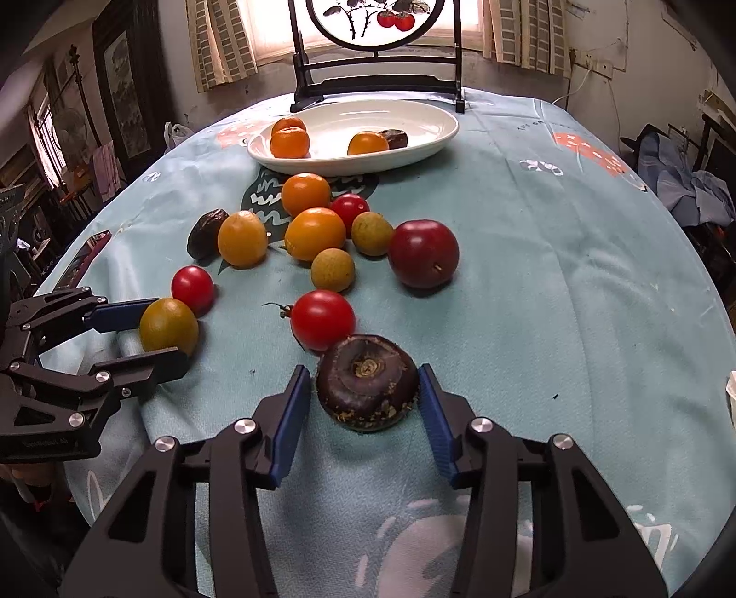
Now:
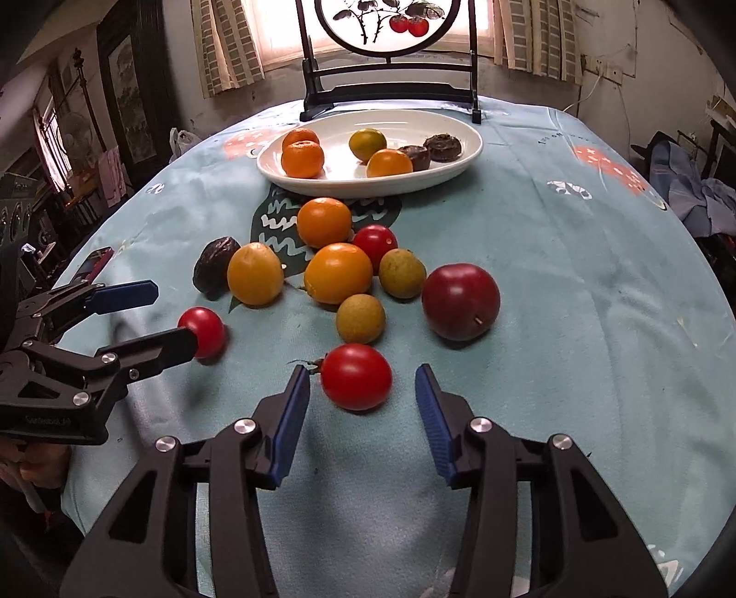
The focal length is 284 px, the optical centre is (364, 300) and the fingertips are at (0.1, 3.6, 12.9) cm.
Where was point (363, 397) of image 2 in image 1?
[327, 336]
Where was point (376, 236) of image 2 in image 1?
[350, 203]
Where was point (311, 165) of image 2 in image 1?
[297, 149]
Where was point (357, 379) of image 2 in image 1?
[323, 320]
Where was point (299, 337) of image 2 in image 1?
[279, 290]
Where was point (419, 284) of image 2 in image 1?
[387, 241]
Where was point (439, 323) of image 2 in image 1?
[403, 272]
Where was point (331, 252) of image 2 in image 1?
[309, 214]
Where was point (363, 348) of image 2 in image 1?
[331, 293]
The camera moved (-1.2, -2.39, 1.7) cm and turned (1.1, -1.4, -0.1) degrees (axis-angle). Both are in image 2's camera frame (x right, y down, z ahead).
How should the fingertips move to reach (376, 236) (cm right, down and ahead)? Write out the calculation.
Match in image 1: (350, 203)
Lens distortion: too large to triangulate
Depth ≈ 17.0 cm
Right of the camera = (x − centre x) × depth / focal length = (376 − 364) × 17.0 / 284 = 0.7 cm
Down from the camera = (y − centre y) × depth / focal length = (236 − 300) × 17.0 / 284 = -3.8 cm
Offset = (right, down, depth) − fingertips = (0.7, -3.8, 17.0) − (0.1, 3.6, 12.9) = (0.6, -7.4, 4.1) cm
Between the fingers? no
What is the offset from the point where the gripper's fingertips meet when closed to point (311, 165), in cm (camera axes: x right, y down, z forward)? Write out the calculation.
Match in image 1: (297, 149)
Lens distortion: too large to triangulate
Depth ≈ 26.0 cm
Right of the camera ≈ -5.4 cm
Down from the camera ≈ -13.6 cm
Offset = (right, down, depth) − fingertips = (-5.4, -13.6, 26.0) − (0.1, 3.6, 12.9) = (-5.5, -17.2, 13.1) cm
Between the fingers? no
